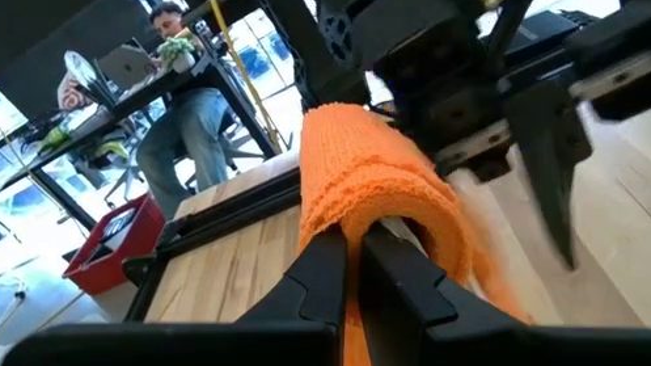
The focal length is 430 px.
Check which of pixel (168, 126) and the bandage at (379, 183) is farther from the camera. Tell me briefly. Pixel (168, 126), by depth.
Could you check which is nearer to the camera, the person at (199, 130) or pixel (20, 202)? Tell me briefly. the person at (199, 130)
